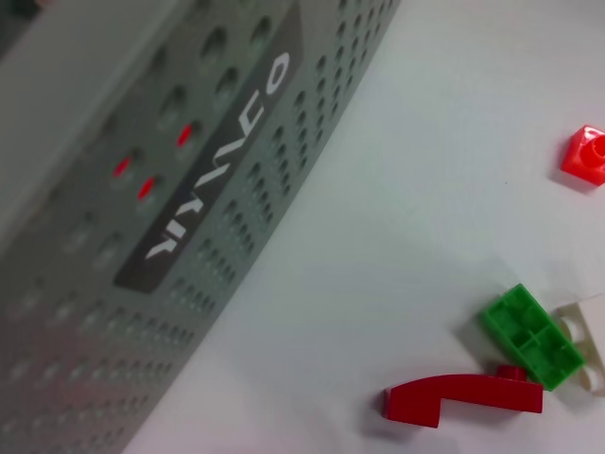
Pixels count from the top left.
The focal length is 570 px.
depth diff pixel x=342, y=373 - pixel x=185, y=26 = 12.7 cm.
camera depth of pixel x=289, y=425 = 19.3 cm.
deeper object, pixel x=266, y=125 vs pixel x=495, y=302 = Pixel x=495, y=302.
